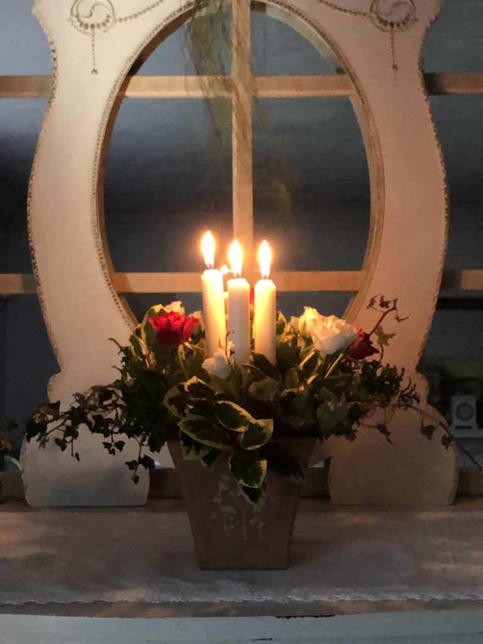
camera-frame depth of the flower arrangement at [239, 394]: 108 cm
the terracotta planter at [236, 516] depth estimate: 110 cm
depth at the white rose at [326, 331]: 110 cm
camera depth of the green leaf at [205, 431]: 105 cm
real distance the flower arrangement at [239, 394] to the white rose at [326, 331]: 11 cm
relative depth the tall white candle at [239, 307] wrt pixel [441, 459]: -29 cm
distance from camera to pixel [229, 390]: 108 cm
